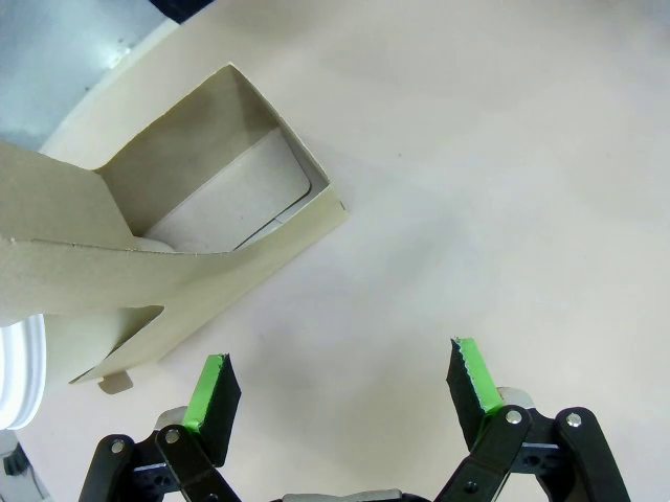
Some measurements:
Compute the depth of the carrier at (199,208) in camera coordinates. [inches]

10.4 inches

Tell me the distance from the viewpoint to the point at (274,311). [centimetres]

25.2 centimetres

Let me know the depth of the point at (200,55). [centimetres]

27.8 centimetres

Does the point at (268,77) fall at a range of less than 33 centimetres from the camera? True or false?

true

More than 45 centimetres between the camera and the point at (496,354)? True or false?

false

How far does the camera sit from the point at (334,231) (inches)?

9.8 inches

